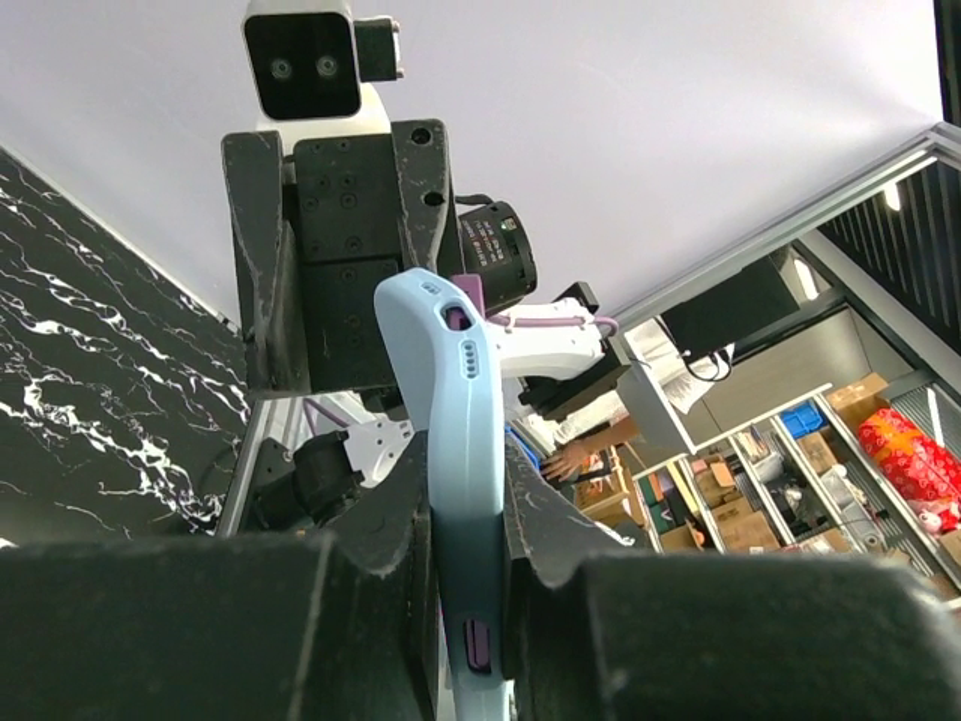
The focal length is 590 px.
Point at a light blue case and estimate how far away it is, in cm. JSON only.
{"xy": [445, 368], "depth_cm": 10.3}
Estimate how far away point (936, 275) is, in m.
3.650
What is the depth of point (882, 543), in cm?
334.9
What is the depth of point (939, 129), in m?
0.769
